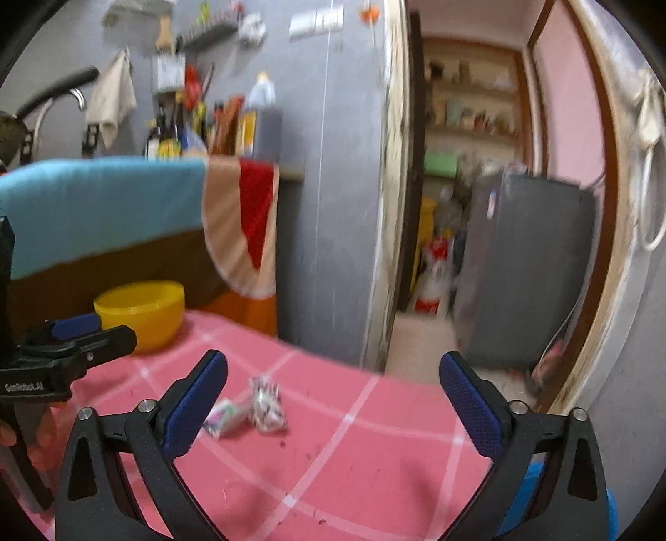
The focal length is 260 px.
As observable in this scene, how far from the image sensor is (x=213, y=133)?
0.535 m

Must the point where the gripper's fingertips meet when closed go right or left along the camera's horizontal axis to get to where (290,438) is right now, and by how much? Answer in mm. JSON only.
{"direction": "left", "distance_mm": 37}

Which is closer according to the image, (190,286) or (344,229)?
(190,286)

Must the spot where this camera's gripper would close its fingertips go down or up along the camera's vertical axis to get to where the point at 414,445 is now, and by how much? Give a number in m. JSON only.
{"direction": "down", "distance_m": 0.106}

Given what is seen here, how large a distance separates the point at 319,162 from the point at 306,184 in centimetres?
6.7

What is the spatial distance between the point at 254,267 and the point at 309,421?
36.8 cm

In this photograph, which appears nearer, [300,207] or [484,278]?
[300,207]

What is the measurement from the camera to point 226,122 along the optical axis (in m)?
0.505

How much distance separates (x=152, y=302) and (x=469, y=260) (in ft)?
4.174

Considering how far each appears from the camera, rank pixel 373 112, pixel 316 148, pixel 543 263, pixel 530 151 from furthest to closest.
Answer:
pixel 530 151 > pixel 543 263 > pixel 316 148 > pixel 373 112

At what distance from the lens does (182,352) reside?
271mm

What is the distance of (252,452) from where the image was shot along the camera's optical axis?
171 millimetres

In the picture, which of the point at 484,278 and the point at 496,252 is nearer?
the point at 496,252

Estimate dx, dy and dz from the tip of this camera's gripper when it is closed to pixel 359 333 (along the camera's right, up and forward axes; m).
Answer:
(0.079, -0.121, 0.573)

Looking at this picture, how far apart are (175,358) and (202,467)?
15.3 cm

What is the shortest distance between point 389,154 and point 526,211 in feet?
1.973

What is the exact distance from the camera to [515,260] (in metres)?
0.776

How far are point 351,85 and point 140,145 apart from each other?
26.70 inches

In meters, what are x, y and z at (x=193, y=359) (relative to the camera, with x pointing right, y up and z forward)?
(-0.164, -0.099, 0.265)

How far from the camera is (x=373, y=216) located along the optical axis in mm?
593

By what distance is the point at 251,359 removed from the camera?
28.8 cm

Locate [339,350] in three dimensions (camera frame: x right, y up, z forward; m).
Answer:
(0.026, -0.217, 0.741)

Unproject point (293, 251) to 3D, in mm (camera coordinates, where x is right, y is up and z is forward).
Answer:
(-102, 71, 698)

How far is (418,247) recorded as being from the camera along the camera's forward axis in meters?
1.452

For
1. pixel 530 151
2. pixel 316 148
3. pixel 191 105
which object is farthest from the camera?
pixel 530 151

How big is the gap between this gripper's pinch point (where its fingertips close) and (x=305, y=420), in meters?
0.132

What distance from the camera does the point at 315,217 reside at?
64.7 cm
